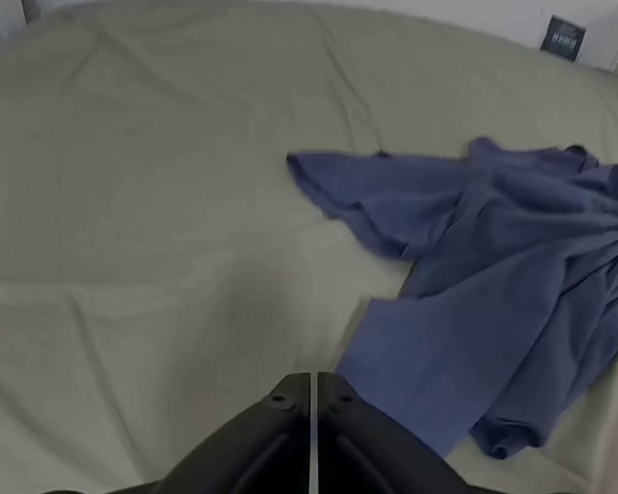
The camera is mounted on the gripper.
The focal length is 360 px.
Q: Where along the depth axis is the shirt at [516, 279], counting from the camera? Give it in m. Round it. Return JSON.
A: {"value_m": 0.25}
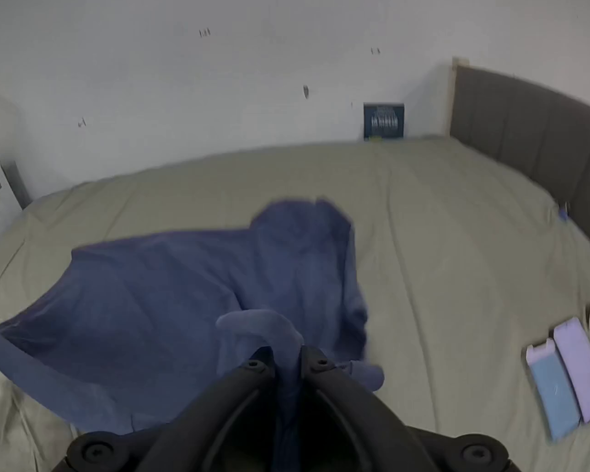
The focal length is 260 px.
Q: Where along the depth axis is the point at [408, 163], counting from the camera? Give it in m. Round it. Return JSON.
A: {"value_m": 0.67}
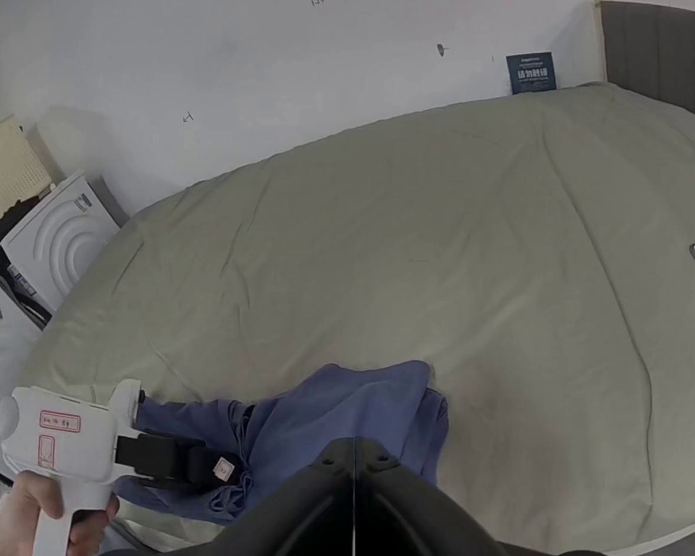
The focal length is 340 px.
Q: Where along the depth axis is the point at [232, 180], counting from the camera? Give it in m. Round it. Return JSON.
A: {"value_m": 1.05}
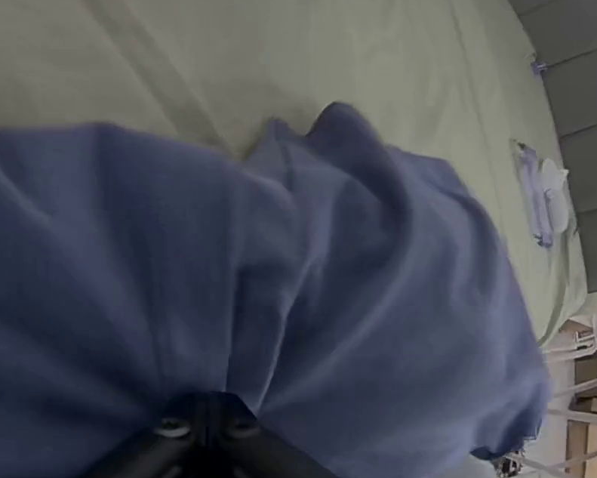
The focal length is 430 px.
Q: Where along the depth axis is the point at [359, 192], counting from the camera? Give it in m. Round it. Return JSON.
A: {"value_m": 0.15}
